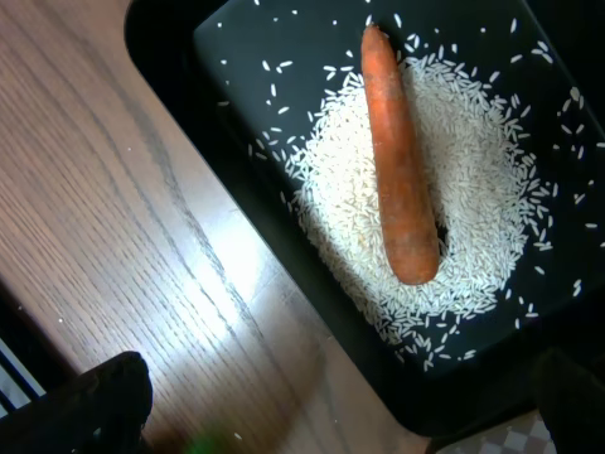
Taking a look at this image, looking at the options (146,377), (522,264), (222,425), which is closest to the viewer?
(146,377)

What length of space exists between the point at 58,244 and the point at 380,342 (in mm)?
214

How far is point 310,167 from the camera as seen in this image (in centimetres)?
23.3

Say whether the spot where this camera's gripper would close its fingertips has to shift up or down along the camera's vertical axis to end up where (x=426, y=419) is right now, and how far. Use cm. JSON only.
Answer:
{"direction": "down", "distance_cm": 7.3}

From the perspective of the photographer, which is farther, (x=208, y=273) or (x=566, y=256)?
(x=208, y=273)

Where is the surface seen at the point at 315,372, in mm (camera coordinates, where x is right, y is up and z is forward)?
(9, -93, 263)

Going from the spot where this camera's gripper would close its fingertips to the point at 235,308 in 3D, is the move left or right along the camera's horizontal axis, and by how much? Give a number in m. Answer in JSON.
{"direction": "left", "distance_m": 0.049}

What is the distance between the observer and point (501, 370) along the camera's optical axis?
0.23 m

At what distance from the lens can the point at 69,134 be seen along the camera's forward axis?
0.850 feet

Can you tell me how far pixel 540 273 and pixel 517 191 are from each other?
0.164 ft

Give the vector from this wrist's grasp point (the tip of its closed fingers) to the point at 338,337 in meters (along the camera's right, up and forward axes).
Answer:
(0.012, -0.024, 0.118)

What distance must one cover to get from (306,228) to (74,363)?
19.1cm

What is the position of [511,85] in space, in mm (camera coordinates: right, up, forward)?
(110, 75, 205)

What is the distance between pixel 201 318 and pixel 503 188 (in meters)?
0.20

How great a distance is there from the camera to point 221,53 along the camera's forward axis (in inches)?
9.02

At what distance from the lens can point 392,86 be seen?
0.647 ft

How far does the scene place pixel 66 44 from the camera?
0.815 ft

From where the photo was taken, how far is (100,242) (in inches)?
10.65

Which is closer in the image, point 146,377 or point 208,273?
point 146,377

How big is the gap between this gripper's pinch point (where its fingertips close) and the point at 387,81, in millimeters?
150

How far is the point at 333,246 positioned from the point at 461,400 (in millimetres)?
115

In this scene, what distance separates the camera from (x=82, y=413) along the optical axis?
0.08 meters

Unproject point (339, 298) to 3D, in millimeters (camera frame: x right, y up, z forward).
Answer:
(22, -42, 239)

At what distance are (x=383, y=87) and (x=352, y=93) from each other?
2.7 cm

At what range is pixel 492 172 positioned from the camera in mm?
215

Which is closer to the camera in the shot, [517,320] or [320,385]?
[517,320]

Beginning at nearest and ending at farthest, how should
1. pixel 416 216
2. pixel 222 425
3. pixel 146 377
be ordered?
pixel 146 377, pixel 416 216, pixel 222 425
